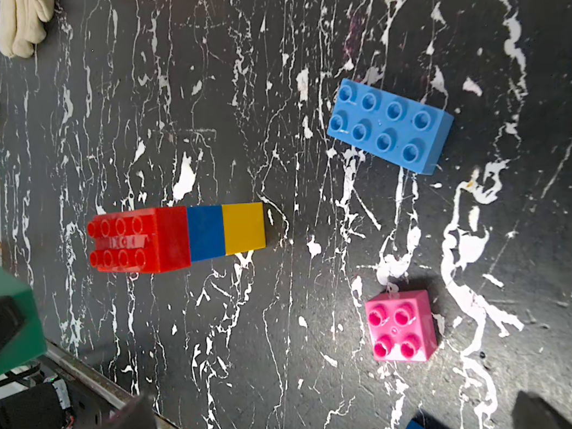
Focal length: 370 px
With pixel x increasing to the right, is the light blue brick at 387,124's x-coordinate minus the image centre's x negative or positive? Positive
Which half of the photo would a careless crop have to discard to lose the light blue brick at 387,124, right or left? Right
